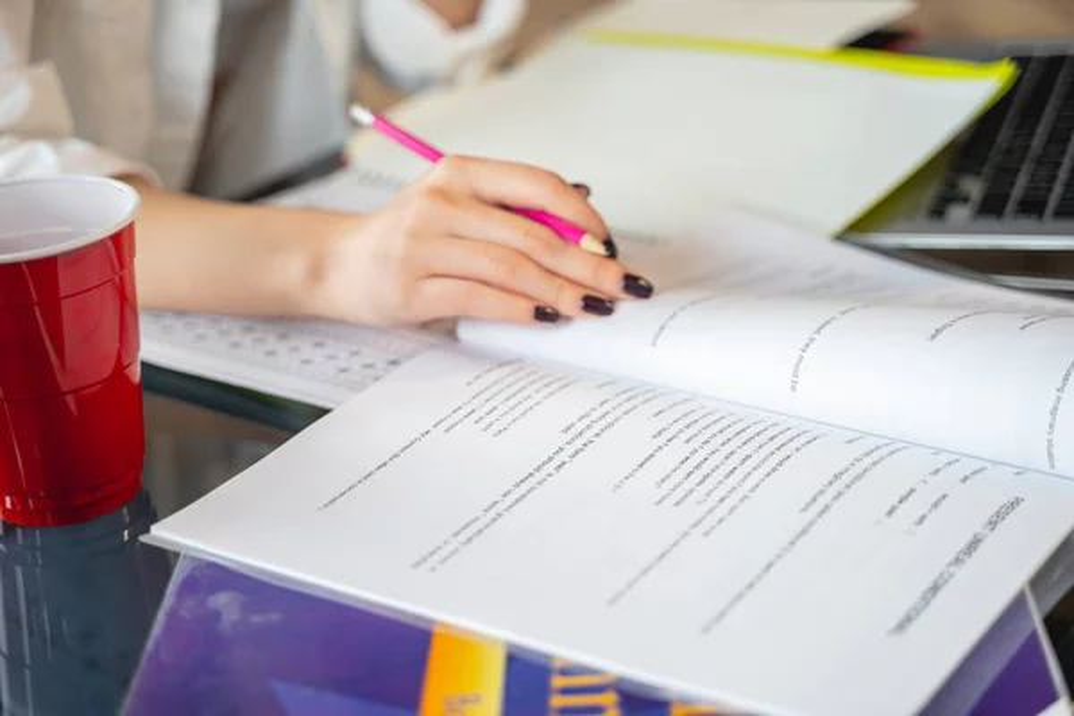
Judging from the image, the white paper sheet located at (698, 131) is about 29.0 cm long.
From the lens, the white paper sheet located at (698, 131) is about 99.2 cm away.
